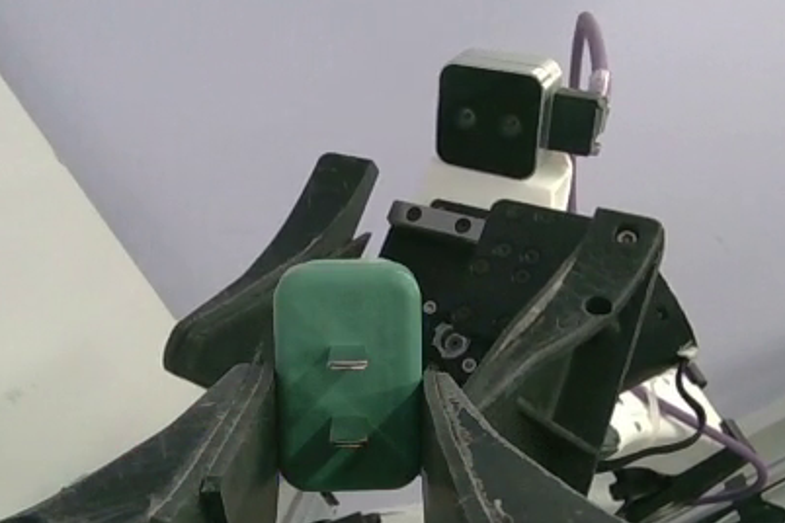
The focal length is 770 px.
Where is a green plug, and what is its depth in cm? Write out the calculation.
Pixel: (346, 313)
Endpoints: (345, 259), (353, 487)
Span in pixels = √((353 - 345)² + (487 - 259)²) = 228 px
Physical span ≈ 4.1 cm
Depth = focal length × physical span / span in pixels = 770 × 4.1 / 228 = 13.8 cm
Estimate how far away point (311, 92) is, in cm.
78.9
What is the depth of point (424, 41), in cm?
76.6
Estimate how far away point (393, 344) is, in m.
0.14
